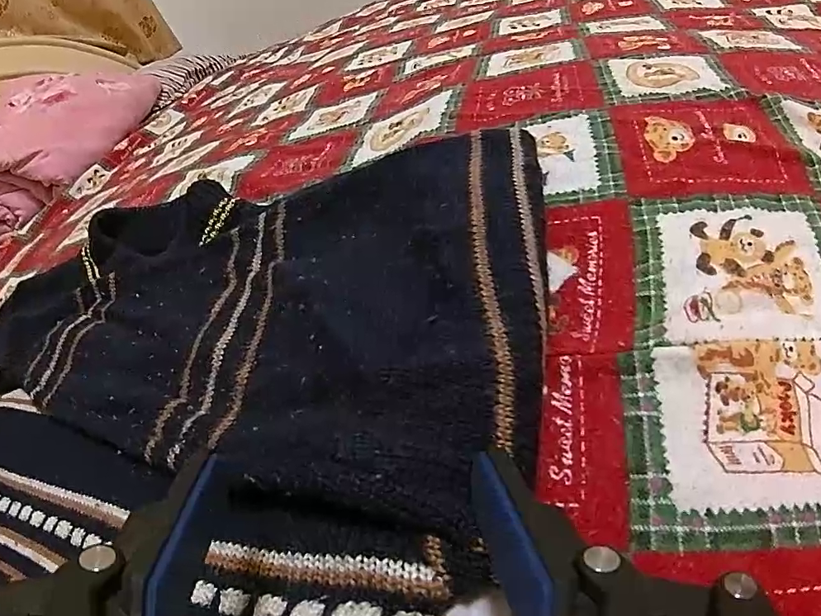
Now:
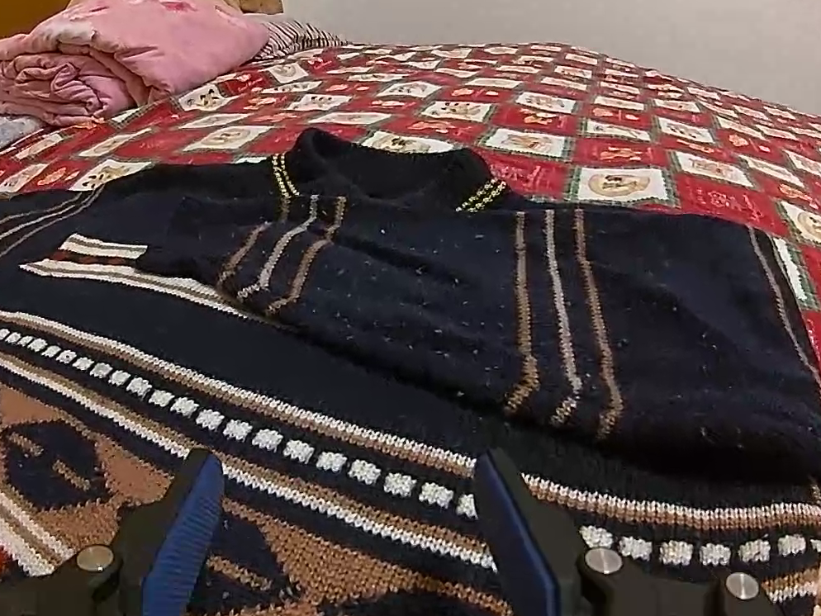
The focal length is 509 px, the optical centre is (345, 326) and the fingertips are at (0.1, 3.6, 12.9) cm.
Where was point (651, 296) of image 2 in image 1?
[293, 294]
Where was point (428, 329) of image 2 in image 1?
[106, 396]
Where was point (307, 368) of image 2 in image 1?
[56, 451]
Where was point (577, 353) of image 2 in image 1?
[216, 386]
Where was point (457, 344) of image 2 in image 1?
[123, 406]
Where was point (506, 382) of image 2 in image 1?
[145, 435]
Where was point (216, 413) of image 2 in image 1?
[7, 498]
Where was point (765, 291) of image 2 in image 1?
[456, 226]
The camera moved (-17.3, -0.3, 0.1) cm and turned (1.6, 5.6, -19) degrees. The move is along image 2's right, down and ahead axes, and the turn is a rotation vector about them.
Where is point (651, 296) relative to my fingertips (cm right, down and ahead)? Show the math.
Same point in image 1: (293, 294)
Lens distortion: too large to triangulate
Depth ≈ 20.2 cm
Right of the camera ≈ 14.0 cm
Down from the camera ≈ -1.4 cm
From the fingertips = (right, down, depth) - fingertips = (14.0, -1.4, 20.2) - (0.1, 3.6, 12.9) = (13.9, -5.0, 7.3) cm
Would closing now pinch that exact spot? no
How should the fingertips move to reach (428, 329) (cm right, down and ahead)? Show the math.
Same point in image 1: (106, 396)
Lens distortion: large, but it mostly cancels out here
With the camera's turn undone = (106, 396) rotated by (-1.6, -5.6, 19) degrees = (29, 320)
Parallax in x = 29 - 428 = -399 px
Pixels from centre = 29 - 345 = -316 px
Depth = (focal length × move right - pixels from centre × move ahead) / parallax = (509 × (-17.3) - (-316) × 0.1) / (-399) = (-8805.7 - (-31.6)) / (-399) = -8774.1 / (-399) = 22.0 cm
Right of the camera = (x - centre x) × depth / focal length = (428 - 345) × 22.0 / 509 = 3.6 cm
Down from the camera = (y - centre y) × depth / focal length = (329 - 326) × 22.0 / 509 = 0.1 cm
From the fingertips = (right, down, depth) - fingertips = (3.6, 0.1, 22.0) - (0.1, 3.6, 12.9) = (3.5, -3.5, 9.1) cm
Would closing now pinch that exact spot? no
